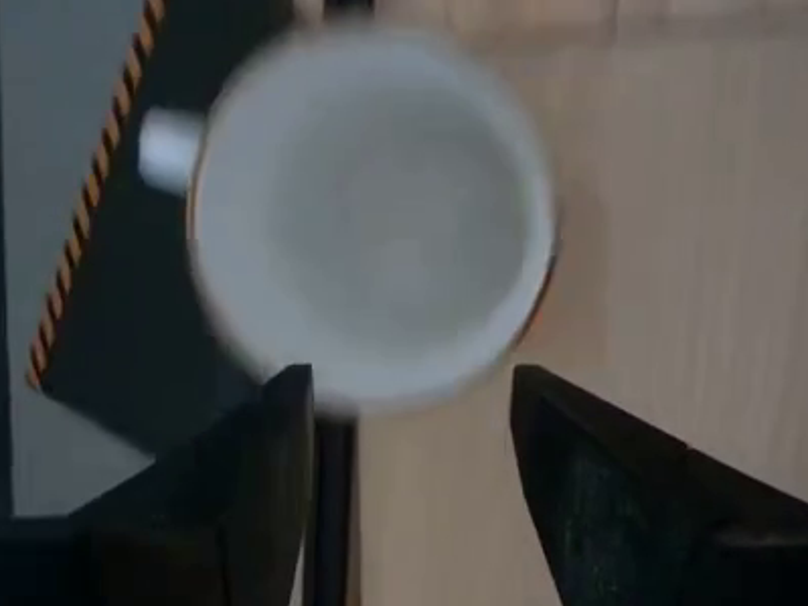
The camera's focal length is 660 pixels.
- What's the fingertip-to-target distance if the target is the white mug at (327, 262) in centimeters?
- Estimated at 5.8 cm.
